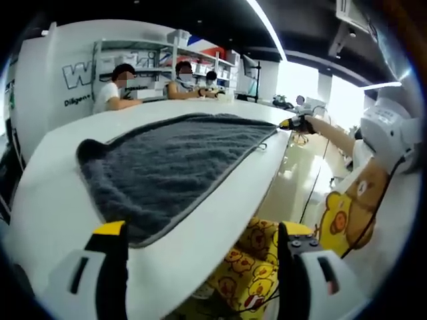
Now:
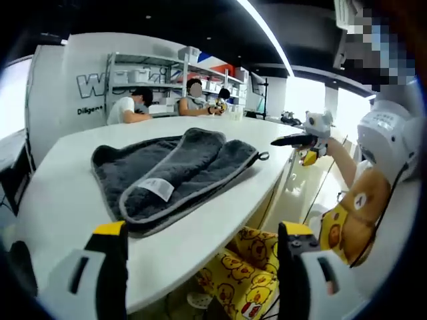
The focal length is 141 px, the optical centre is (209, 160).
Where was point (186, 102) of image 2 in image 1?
[175, 85]
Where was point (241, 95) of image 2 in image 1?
[232, 78]
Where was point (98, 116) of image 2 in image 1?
[86, 105]
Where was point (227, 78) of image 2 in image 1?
[217, 61]
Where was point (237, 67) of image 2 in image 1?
[228, 50]
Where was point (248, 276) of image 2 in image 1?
[249, 268]
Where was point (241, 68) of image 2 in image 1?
[232, 51]
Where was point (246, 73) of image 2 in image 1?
[237, 56]
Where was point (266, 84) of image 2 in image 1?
[259, 67]
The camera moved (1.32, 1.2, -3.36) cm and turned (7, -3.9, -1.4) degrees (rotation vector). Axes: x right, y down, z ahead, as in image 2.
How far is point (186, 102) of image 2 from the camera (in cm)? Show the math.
Same point in image 1: (175, 85)
Lens distortion: too large to triangulate
Estimated depth: about 186.5 cm
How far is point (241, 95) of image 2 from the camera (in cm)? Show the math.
Same point in image 1: (232, 78)
Lens distortion: too large to triangulate
Estimated depth: about 538.7 cm
